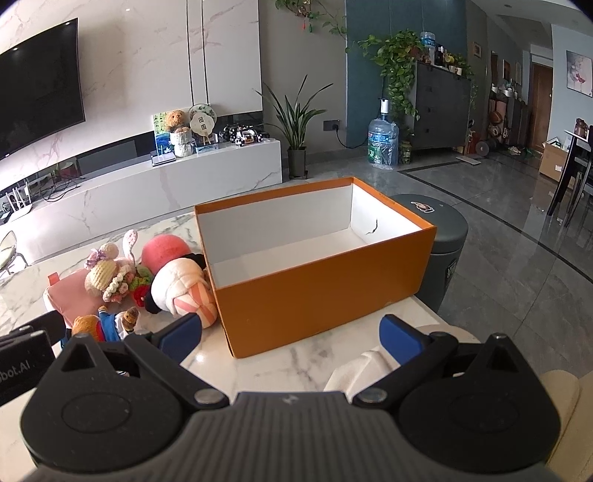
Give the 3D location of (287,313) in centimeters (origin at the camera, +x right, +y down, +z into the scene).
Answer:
(-0.5, 6.9, 30.1)

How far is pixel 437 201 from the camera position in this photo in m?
0.667

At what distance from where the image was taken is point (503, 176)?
2206 millimetres

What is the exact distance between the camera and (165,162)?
4.791 ft

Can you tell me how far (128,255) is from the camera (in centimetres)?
38.8

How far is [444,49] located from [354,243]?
3.091 metres

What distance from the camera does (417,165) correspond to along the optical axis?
87.53 inches

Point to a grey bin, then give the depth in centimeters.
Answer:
[447, 241], 54.7 centimeters

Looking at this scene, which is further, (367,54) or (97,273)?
(367,54)

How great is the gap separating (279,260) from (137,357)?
0.399 metres

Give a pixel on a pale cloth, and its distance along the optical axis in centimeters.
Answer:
(355, 370), 25.9 centimeters

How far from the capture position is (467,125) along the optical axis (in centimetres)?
254.7

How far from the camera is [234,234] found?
455 millimetres

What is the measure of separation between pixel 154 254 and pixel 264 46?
6.061 ft

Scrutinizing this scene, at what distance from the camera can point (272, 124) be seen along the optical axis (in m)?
1.880

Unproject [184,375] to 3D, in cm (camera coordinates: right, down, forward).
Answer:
(-2.8, 3.3, 6.5)

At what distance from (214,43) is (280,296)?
5.958ft

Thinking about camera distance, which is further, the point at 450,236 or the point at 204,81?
the point at 204,81

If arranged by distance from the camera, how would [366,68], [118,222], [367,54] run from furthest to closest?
[366,68] > [367,54] > [118,222]
